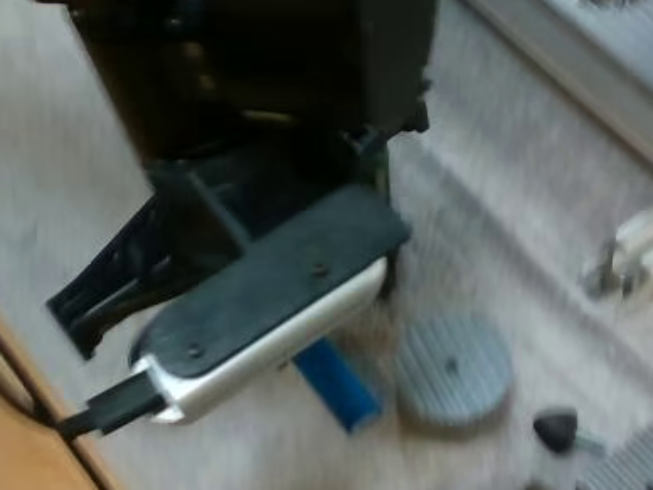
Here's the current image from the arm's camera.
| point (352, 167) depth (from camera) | 32 cm |
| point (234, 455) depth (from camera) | 45 cm |
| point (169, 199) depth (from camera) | 32 cm |
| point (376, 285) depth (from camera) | 30 cm |
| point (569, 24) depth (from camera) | 48 cm |
